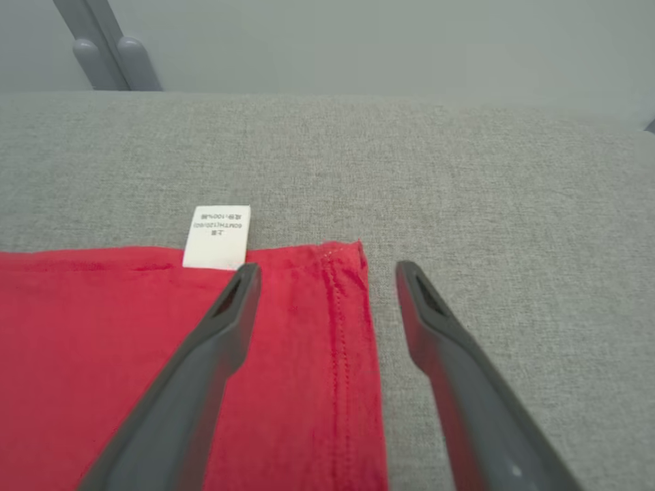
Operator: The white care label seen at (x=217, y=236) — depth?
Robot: I'd say 15.2 cm.
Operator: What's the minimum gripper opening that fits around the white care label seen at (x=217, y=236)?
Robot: Looks like 2.7 cm.
